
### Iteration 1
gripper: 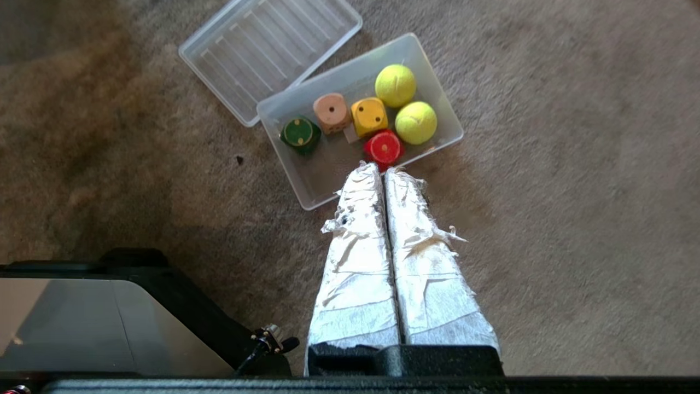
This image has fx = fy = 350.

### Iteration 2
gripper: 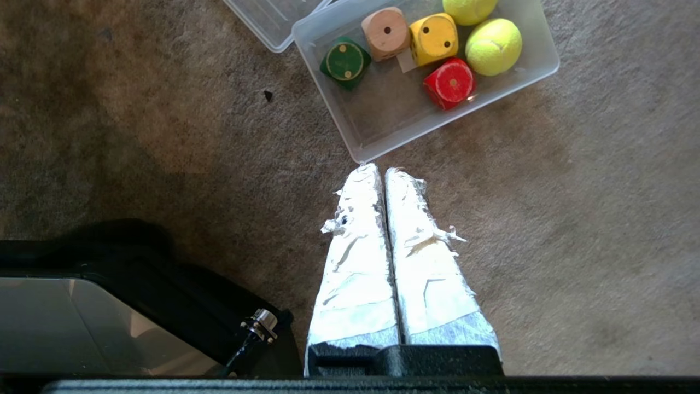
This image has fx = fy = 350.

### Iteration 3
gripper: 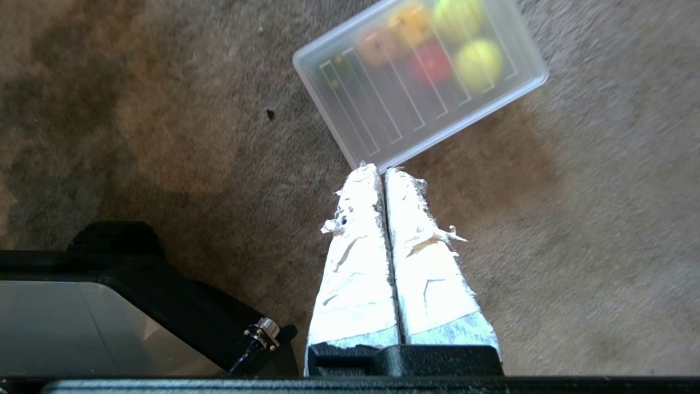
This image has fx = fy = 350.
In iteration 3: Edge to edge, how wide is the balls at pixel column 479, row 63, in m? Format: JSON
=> {"value_m": 0.058}
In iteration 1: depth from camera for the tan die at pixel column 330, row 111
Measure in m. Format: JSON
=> {"value_m": 0.549}
